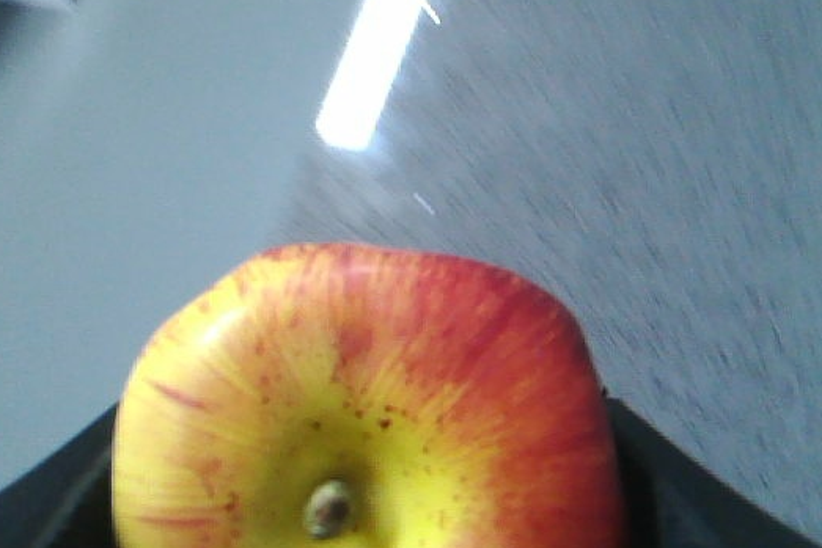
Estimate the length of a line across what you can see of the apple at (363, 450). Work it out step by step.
True size: about 5.7 cm
Edges: (113, 450), (613, 450)
Size in the image = 613 - 113 = 500 px
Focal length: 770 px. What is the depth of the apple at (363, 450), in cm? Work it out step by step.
Depth = focal length * true size / size in the image = 770 * 5.7 / 500 = 8.8 cm
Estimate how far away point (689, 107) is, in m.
0.406
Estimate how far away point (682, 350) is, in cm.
34.3
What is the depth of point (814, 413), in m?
0.322
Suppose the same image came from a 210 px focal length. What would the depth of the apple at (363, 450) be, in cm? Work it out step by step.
Depth = focal length * true size / size in the image = 210 * 5.7 / 500 = 2.4 cm
